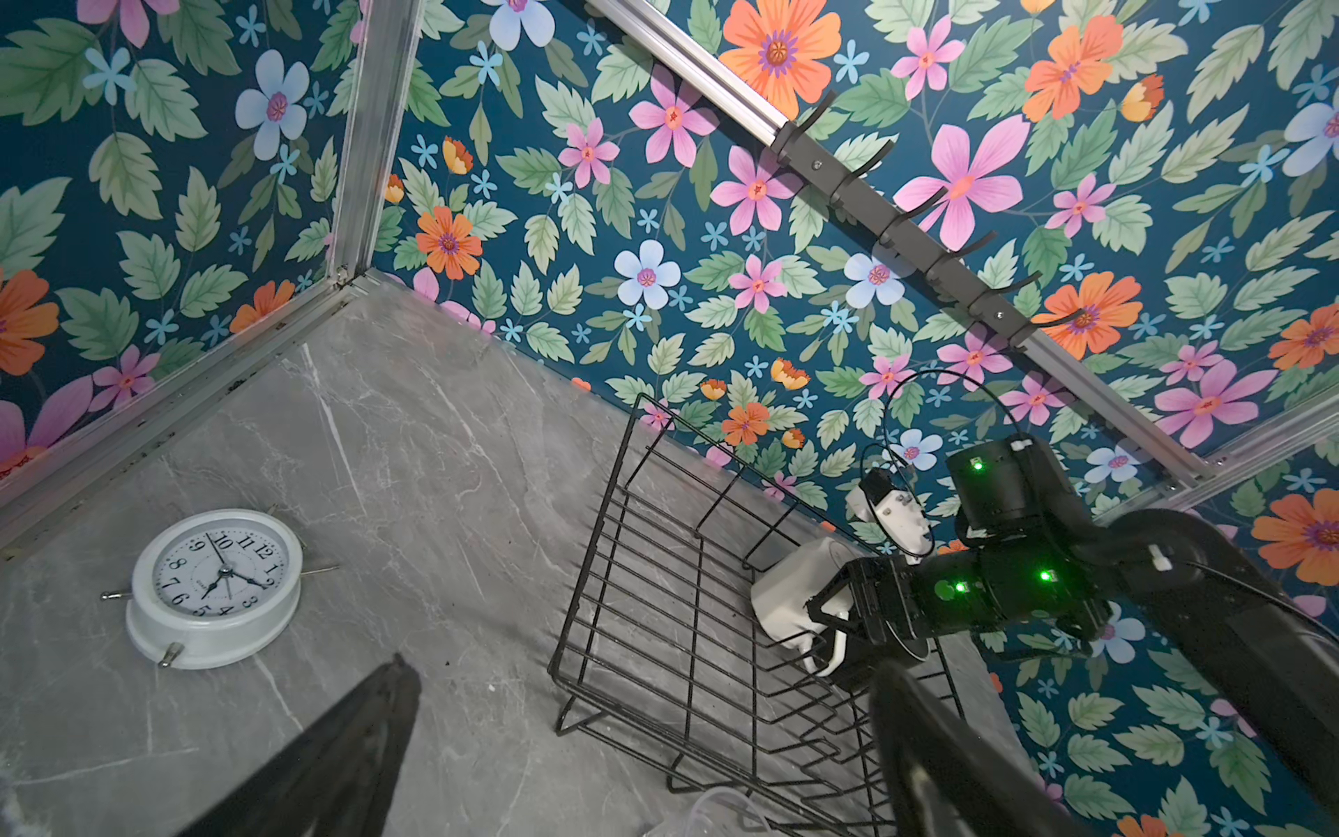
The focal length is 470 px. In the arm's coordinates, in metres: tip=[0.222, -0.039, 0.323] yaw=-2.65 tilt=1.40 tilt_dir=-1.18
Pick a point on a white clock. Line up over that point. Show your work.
White clock: pixel (220, 568)
Where the gripper would land: below the image
Error right in the image ≈ -0.149 m
Error up in the image ≈ 0.142 m
Image right, in the arm's axes = (cos(yaw), sin(yaw)) = (cos(-2.65), sin(-2.65)) = (-0.882, -0.472)
Image up, in the arm's axes = (-sin(yaw), cos(yaw)) = (0.472, -0.882)
Move = error right * image right + error up * image up = -0.149 * (-0.882, -0.472) + 0.142 * (0.472, -0.882) = (0.198, -0.055) m
Target = tip + move = (0.222, -0.039) + (0.198, -0.055) = (0.420, -0.094) m
Distance to move = sqrt(0.198^2 + (-0.055)^2) = 0.205 m
Already lined up (within 0.02 m)? 0.205 >= 0.02, so no
